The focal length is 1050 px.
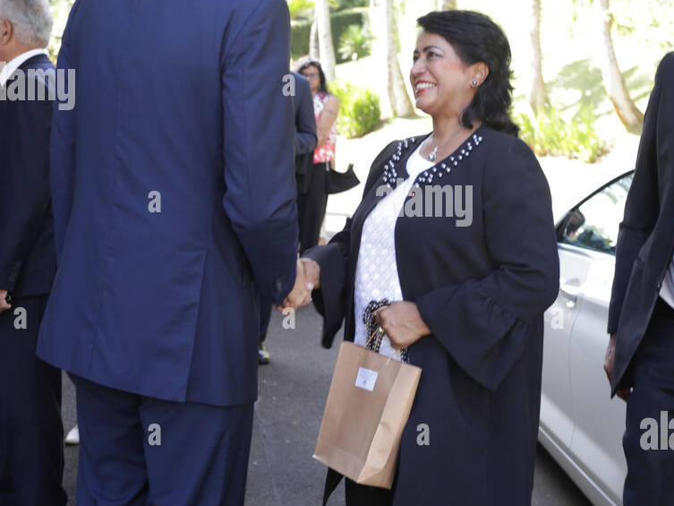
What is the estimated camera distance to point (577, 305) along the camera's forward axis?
14.5ft

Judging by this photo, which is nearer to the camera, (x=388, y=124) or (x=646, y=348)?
(x=646, y=348)

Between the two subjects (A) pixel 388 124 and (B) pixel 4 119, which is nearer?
(B) pixel 4 119

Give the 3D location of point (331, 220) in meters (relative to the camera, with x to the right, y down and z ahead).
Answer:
(-0.07, -0.44, 14.33)

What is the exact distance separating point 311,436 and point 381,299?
3038 millimetres

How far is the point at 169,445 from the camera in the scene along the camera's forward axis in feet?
8.66

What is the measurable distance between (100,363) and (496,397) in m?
1.10

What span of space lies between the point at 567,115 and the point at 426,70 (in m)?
24.1

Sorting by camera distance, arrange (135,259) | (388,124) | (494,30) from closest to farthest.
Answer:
(135,259)
(494,30)
(388,124)

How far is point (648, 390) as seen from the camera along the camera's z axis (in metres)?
2.82

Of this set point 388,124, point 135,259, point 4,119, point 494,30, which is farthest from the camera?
point 388,124

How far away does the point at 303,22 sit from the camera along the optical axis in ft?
129

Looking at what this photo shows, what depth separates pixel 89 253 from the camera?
266 centimetres

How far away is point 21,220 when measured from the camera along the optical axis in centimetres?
411

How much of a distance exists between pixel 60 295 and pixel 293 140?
726 millimetres

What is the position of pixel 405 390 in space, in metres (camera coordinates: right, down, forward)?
(0.18, 0.37, 2.82)

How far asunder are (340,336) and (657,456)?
6.35 meters

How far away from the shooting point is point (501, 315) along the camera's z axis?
2.86 metres

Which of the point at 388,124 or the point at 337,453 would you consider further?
the point at 388,124

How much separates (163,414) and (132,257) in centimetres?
39

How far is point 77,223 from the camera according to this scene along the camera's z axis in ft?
8.88

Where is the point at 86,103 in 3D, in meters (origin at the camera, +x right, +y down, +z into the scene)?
(-0.62, -0.37, 2.66)

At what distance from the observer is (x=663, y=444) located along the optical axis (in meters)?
2.74
